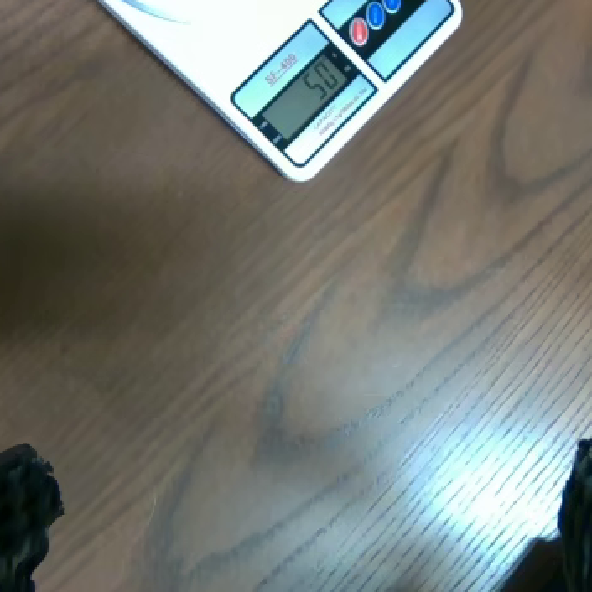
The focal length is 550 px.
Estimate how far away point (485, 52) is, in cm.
34.3
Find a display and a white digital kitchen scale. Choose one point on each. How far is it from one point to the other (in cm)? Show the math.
Display: pixel (319, 83), depth ≈ 30.7 cm
White digital kitchen scale: pixel (297, 56), depth ≈ 30.6 cm
Difference in the image plane ≈ 1.9 cm
Depth difference = 30.7 − 30.6 = 0.1 cm
Total distance = √(difference in the image plane² + depth difference²) = √(1.9² + 0.1²) = 1.9 cm
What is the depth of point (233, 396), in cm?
30.0
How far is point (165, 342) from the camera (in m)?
0.298
